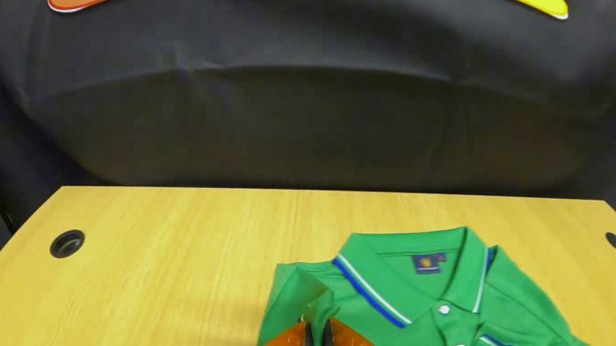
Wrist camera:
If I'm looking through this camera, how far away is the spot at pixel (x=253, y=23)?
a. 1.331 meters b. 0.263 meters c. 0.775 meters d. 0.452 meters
b
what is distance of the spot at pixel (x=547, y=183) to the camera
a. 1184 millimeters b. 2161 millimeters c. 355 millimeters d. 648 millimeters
c
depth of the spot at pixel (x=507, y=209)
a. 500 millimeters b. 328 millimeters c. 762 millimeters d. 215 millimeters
b
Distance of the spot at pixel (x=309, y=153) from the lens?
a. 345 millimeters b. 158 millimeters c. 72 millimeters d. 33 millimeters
a
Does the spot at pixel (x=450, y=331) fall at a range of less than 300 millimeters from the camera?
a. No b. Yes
b
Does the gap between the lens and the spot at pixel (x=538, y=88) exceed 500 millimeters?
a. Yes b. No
b
